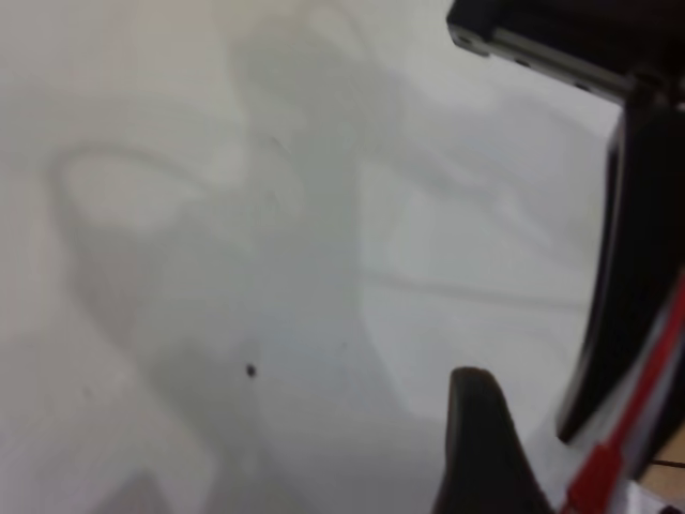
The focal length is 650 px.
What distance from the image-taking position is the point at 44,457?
0.18 m

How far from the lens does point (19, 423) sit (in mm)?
181

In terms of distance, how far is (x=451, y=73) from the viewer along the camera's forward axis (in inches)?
14.62

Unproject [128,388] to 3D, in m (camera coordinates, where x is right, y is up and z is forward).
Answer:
(-0.067, -0.038, 0.201)

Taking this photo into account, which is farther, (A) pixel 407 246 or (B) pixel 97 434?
(A) pixel 407 246

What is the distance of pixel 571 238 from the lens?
0.38 m

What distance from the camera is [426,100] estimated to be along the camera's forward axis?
1.144ft

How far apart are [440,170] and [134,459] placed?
0.675 ft

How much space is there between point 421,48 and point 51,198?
227 millimetres

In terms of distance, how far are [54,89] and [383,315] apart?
0.15 m

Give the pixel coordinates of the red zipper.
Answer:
(653, 375)

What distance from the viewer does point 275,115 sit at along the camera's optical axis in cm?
28.0

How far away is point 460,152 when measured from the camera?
1.145 ft

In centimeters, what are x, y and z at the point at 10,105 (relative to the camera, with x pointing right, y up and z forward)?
(-10.8, 5.1, 21.1)

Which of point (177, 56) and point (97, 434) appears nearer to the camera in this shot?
point (97, 434)

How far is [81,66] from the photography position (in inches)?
9.17

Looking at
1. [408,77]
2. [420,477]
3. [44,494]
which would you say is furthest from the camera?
[408,77]

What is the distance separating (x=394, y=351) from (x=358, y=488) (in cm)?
5.8
